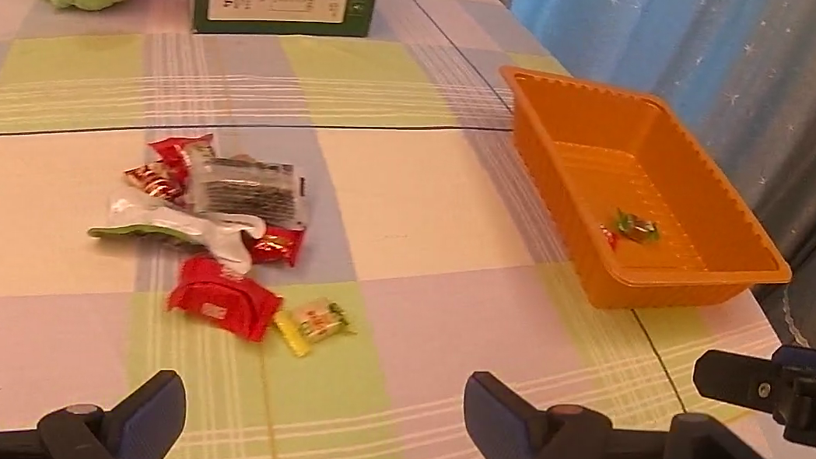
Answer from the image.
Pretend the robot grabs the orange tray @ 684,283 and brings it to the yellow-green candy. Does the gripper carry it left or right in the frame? left
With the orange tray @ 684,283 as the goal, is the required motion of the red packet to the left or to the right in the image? right
